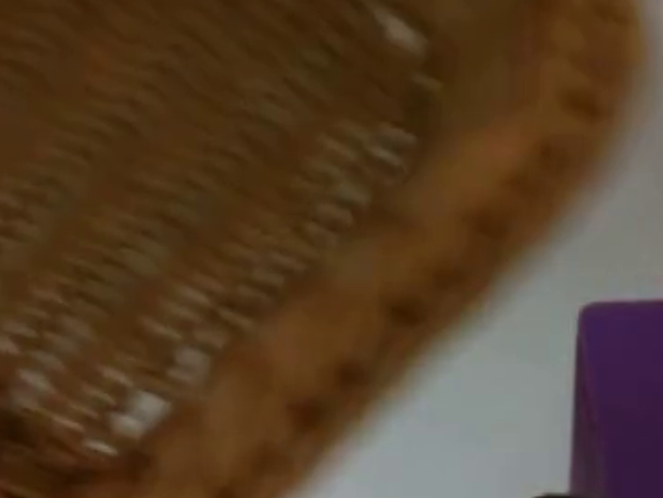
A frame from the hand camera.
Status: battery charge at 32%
[request] From this vantage point, how far off is the basket seen at (133, 228)?
[reply] 370 millimeters
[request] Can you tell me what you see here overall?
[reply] A brown woven item that looks like a basket, with a thick rim, fills much of the view and is quite blurry. It is set against a plain pale grey surface. Part of a smooth purple object shows at the right edge.
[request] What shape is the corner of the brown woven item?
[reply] Rounded
[request] What distance separates the point at (146, 114) from the camera?
[reply] 371 millimeters
[request] Any idea how far the point at (131, 383) is from the point at (252, 17)?
[reply] 126 millimeters
[request] Compute the depth of the point at (252, 17) in camera coordinates.
[reply] 368 millimeters
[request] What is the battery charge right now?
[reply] The battery charge is at 32%.
